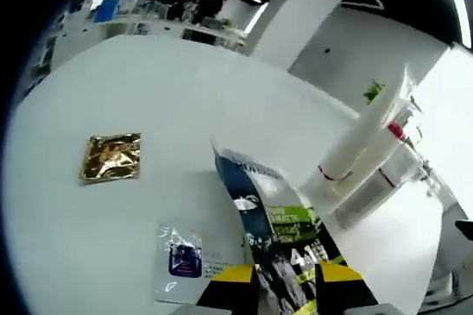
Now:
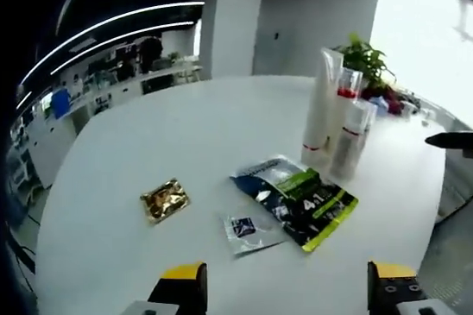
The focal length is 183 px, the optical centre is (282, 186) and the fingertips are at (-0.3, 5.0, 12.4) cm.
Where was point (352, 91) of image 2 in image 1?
[403, 133]
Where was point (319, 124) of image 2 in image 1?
[350, 153]
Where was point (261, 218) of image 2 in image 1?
[220, 250]
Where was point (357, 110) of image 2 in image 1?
[407, 158]
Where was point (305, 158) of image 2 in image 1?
[310, 185]
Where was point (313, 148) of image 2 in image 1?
[328, 177]
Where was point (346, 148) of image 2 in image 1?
[371, 196]
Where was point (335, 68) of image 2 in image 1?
[401, 99]
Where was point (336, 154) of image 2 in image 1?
[354, 197]
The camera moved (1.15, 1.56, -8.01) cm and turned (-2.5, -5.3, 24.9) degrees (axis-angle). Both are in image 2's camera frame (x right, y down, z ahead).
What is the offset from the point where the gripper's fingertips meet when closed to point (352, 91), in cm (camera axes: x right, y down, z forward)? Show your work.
Match in image 1: (403, 133)
Lens distortion: too large to triangulate
Depth by eye ≈ 24.9 cm
Right of the camera ≈ 11.3 cm
Down from the camera ≈ -15.2 cm
From the fingertips = (right, down, depth) − fingertips = (11.3, -15.2, 24.9) − (-0.3, 5.0, 12.4) = (11.6, -20.2, 12.5) cm
Between the fingers? no
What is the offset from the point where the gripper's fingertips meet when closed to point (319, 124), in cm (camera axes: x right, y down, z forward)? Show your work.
Match in image 1: (350, 153)
Lens distortion: small
Without the rotation = (350, 153) rotated by (2.5, 5.3, -24.9) degrees = (347, 113)
Disparity in x = 347 − 319 = 28 px
Pixels from centre = 347 − 282 = 65 px
Depth = (focal length × move right − pixels from centre × move ahead) ÷ disparity = (183 × 1.15 − 65 × (-8.01)) ÷ 28 = (210.45 − (-520.65)) ÷ 28 = 731.1 ÷ 28 = 26.1 cm
Right of the camera ≈ 5.7 cm
Down from the camera ≈ -9.4 cm
From the fingertips = (right, down, depth) − fingertips = (5.7, -9.4, 26.1) − (-0.3, 5.0, 12.4) = (6.0, -14.4, 13.7) cm
Between the fingers? no
